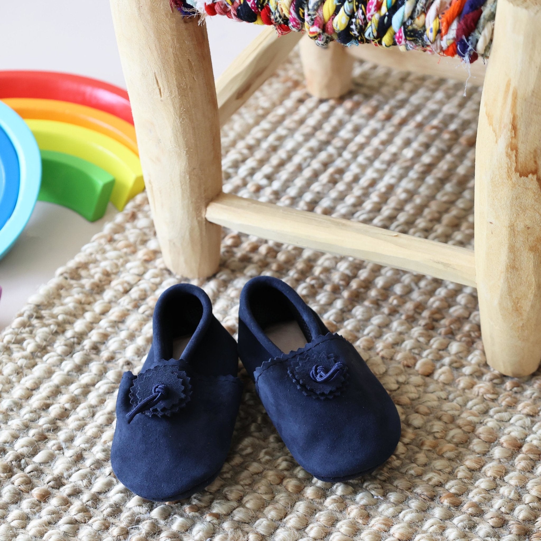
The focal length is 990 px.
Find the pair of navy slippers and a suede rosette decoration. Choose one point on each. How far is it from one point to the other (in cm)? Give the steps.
Pair of navy slippers: at (210, 393), depth ≈ 50.2 cm
Suede rosette decoration: at (159, 391), depth ≈ 48.2 cm
Offset across the image ≈ 2.4 cm
Depth offset = 50.2 − 48.2 = 2.0 cm
Distance = √(offset across the image² + depth offset²) = √(2.4² + 2.0²) = 3.1 cm
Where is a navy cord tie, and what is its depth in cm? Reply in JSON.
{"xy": [148, 401], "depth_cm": 48.0}
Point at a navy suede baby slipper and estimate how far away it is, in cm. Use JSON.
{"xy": [177, 402], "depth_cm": 48.5}
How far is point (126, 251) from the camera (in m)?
0.62
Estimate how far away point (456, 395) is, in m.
0.54
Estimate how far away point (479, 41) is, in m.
0.42
